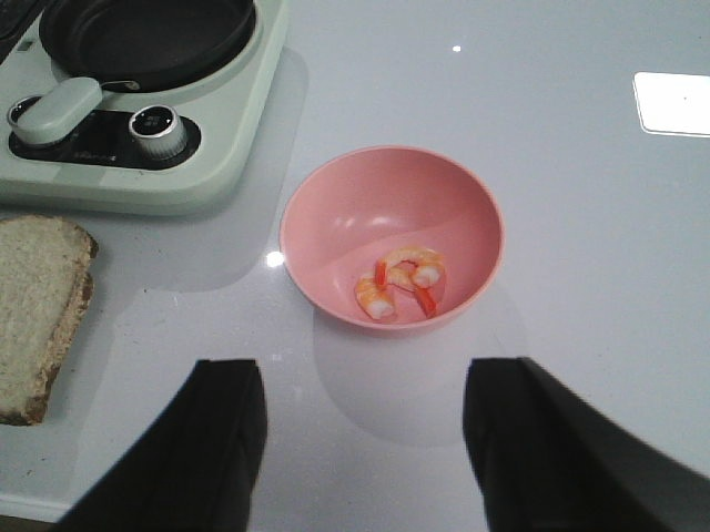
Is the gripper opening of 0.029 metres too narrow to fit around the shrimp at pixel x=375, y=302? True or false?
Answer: False.
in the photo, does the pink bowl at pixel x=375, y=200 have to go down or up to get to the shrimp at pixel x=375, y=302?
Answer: down
